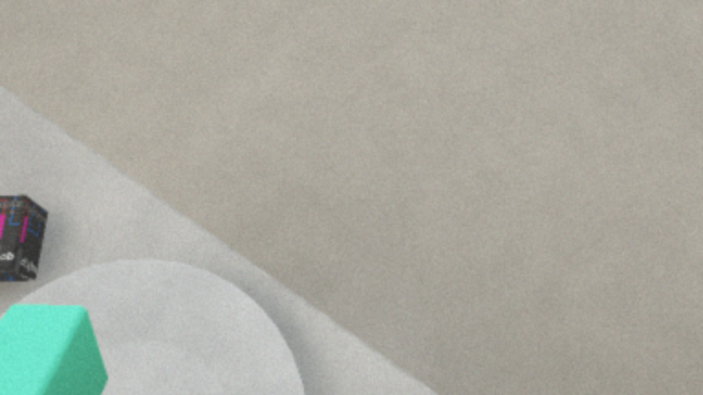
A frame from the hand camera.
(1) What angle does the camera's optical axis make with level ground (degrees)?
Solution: around 70 deg
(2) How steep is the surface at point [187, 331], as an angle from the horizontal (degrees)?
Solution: around 22 deg
